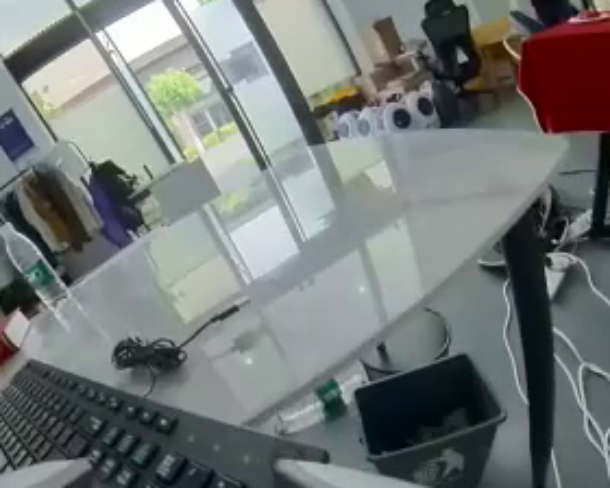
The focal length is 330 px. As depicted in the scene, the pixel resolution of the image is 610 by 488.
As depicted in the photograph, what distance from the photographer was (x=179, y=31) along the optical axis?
3129 millimetres

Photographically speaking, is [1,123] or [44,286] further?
[1,123]

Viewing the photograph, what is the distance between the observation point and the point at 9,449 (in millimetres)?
170

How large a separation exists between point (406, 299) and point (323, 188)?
325mm

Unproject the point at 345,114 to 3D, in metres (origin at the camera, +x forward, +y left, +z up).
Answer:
(3.645, -0.468, 1.364)

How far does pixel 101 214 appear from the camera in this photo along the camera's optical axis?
2480 mm

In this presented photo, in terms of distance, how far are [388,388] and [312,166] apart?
46.3cm

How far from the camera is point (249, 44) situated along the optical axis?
11.403ft

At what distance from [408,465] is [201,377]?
0.468 meters

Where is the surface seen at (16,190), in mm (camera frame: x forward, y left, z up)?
(2097, 2372, 580)

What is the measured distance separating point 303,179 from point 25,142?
10.278 ft

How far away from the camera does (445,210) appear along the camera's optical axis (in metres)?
0.324

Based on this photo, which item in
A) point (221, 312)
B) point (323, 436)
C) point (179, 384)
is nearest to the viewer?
point (179, 384)

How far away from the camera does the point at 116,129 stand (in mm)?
2937

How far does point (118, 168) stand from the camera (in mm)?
2587

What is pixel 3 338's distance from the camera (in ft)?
1.365

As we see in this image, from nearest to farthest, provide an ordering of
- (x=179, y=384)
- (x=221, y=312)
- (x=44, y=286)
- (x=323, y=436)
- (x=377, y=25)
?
(x=179, y=384), (x=221, y=312), (x=44, y=286), (x=323, y=436), (x=377, y=25)

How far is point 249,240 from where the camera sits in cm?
44.8

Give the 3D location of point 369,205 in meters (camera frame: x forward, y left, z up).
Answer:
(0.400, -0.073, 0.043)

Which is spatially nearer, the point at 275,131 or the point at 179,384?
the point at 179,384

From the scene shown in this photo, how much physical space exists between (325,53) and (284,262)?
4131mm

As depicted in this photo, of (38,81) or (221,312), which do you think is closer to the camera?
(221,312)

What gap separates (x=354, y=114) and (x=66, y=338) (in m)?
3.603
